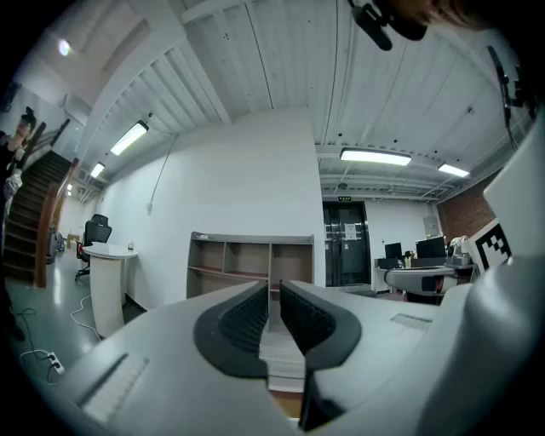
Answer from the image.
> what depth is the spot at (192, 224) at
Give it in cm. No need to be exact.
104 centimetres.
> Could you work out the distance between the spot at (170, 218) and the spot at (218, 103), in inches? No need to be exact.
53 inches.
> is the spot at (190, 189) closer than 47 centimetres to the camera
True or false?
False.
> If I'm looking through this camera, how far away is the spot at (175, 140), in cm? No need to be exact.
155 centimetres.
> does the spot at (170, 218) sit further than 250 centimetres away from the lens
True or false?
False.
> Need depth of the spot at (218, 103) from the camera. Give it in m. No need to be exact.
1.08 metres.
